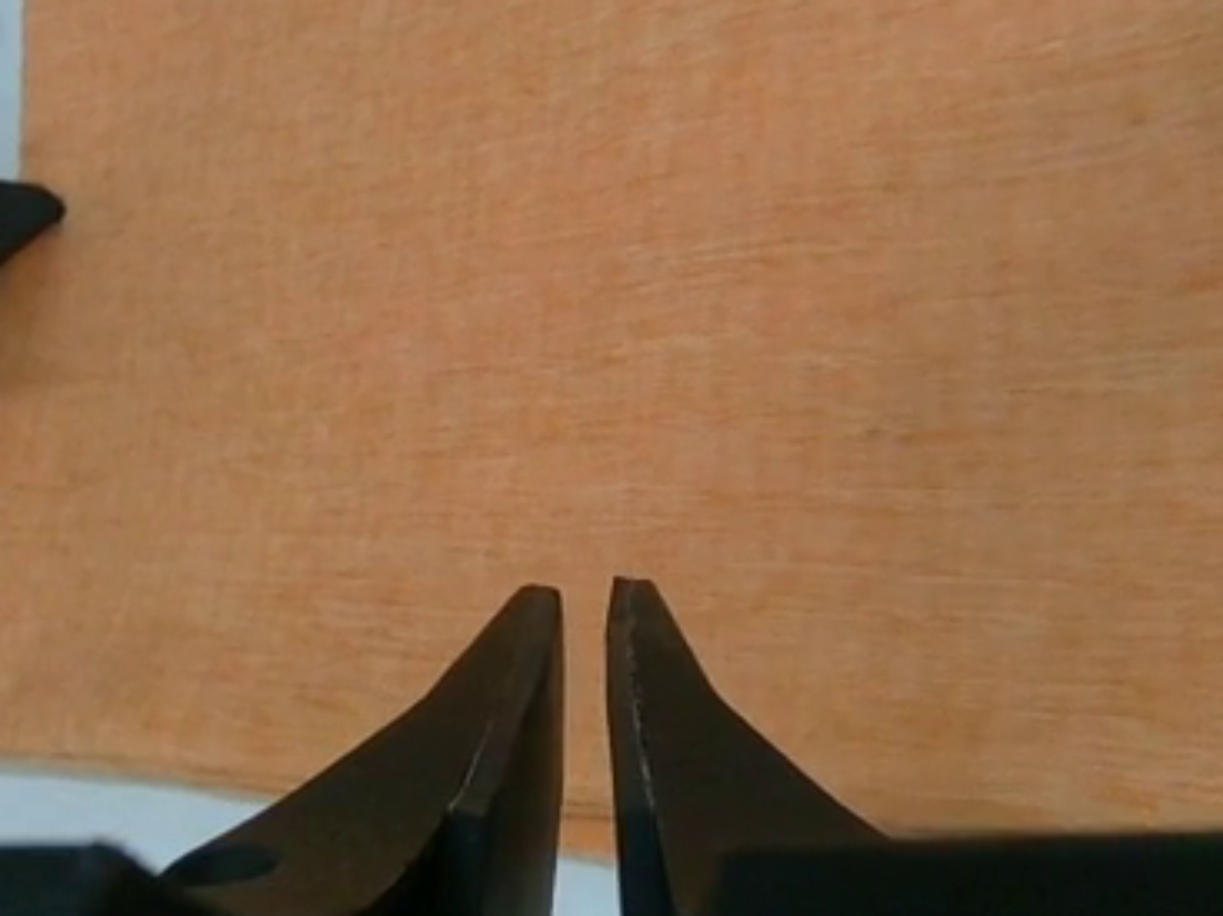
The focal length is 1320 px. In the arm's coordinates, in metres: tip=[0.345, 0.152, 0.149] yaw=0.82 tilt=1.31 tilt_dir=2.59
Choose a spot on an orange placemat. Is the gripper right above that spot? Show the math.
Orange placemat: at (838, 134)
Where the gripper would land: (1001, 740)
Offset right in the image ≈ -0.015 m
Offset up in the image ≈ 0.127 m
Image right, in the arm's axes = (cos(yaw), sin(yaw)) = (cos(0.82), sin(0.82)) = (0.682, 0.731)
Image up, in the arm's axes = (-sin(yaw), cos(yaw)) = (-0.731, 0.682)
Move = offset right × image right + offset up × image up = -0.015 × (0.682, 0.731) + 0.127 × (-0.731, 0.682) = (-0.103, 0.076) m
Goal = tip + move = (0.345, 0.152) + (-0.103, 0.076) = (0.242, 0.228) m
Length of the move = √((-0.103)² + 0.076²) = 0.128 m
Lined up (within 0.02 m)? 0.128 ≥ 0.02, so no
